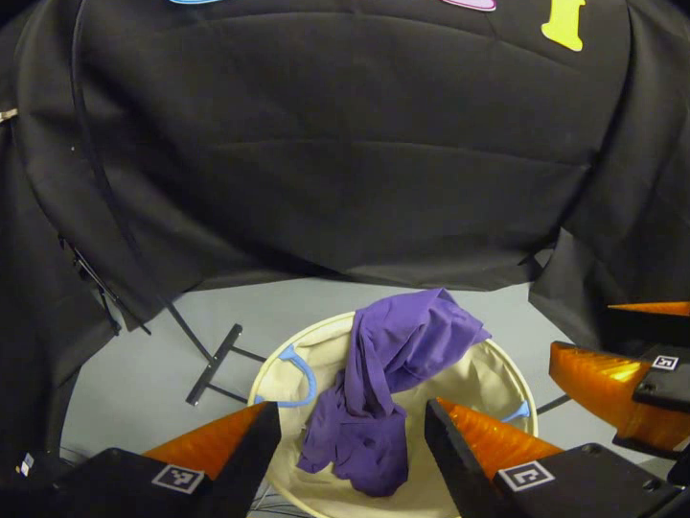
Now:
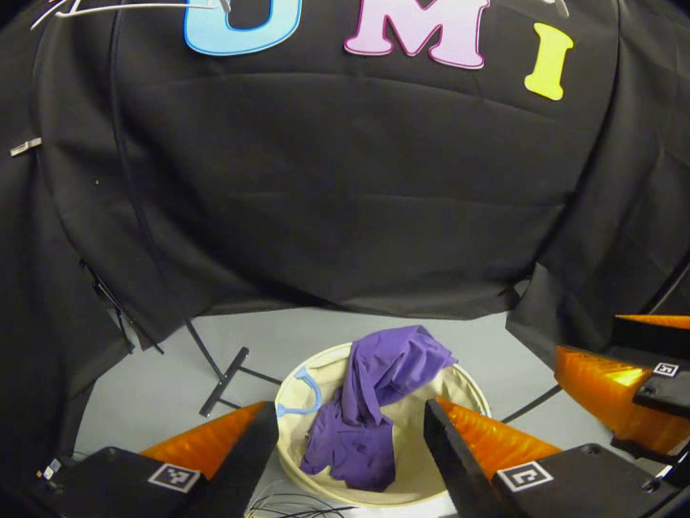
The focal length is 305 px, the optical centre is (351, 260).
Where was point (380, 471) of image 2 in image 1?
[391, 468]
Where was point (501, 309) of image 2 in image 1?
[523, 280]
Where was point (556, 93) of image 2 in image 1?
[575, 44]
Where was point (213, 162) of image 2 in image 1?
[193, 113]
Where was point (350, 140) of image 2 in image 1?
[349, 80]
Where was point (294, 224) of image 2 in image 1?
[288, 181]
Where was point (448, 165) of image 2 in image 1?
[464, 111]
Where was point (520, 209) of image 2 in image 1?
[544, 167]
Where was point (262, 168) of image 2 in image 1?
[248, 115]
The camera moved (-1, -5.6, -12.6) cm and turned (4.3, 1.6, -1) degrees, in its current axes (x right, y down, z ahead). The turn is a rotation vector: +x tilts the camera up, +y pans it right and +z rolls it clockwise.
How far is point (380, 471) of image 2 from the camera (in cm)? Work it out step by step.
Same point in image 1: (391, 468)
Lens distortion: too large to triangulate
Depth by eye ≈ 64.2 cm
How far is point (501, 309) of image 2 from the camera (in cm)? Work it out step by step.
Same point in image 1: (523, 280)
Lens distortion: too large to triangulate
Depth by eye ≈ 120.3 cm
